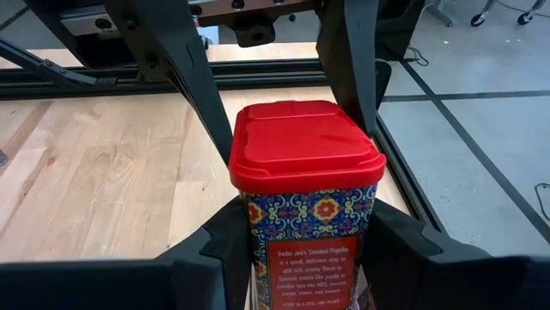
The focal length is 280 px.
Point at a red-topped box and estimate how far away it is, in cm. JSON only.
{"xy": [308, 163], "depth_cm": 7.9}
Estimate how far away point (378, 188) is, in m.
0.381
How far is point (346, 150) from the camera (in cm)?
8.2
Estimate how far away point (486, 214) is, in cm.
133.4
